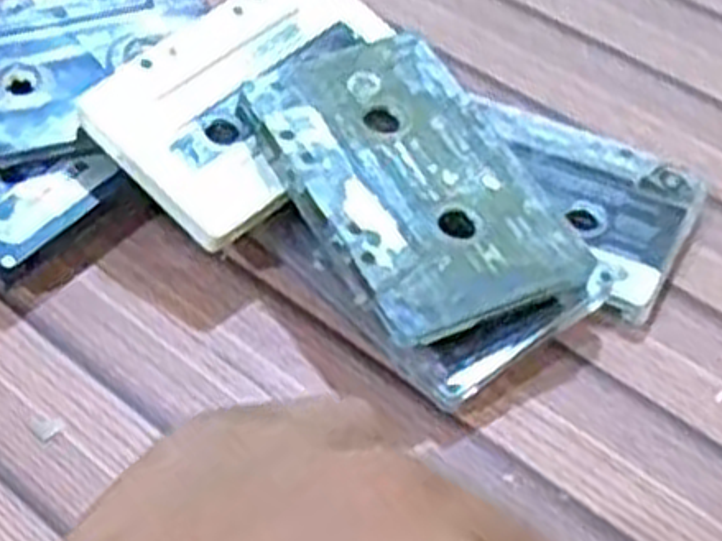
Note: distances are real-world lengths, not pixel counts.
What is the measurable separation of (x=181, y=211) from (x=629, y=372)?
0.447 ft

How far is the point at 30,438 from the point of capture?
12.93 inches

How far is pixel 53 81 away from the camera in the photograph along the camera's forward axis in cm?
39.2

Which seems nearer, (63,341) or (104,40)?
(63,341)

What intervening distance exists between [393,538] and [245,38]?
21.3cm

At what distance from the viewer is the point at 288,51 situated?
39.3 centimetres

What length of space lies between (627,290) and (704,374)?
32 millimetres

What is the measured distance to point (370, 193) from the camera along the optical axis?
14.10 inches

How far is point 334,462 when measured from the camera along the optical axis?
23.5 cm

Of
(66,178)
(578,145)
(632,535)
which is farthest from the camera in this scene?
(578,145)

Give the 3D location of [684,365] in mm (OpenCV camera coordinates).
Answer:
(91, 28, 376)

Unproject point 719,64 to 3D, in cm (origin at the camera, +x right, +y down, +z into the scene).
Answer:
(12.9, -7.5, 49.7)

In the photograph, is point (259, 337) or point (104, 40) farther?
point (104, 40)

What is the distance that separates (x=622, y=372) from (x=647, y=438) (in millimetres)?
23

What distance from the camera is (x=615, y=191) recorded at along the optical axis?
1.339ft

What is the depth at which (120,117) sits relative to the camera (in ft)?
1.227

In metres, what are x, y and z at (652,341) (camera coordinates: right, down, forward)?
(0.082, 0.021, 0.380)

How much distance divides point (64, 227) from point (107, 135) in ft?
0.101

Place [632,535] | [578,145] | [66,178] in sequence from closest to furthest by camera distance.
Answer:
1. [632,535]
2. [66,178]
3. [578,145]

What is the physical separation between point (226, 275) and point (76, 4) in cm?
10.8

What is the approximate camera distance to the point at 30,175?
0.373 m

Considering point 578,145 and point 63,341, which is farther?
point 578,145

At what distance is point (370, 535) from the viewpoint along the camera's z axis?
22.2cm
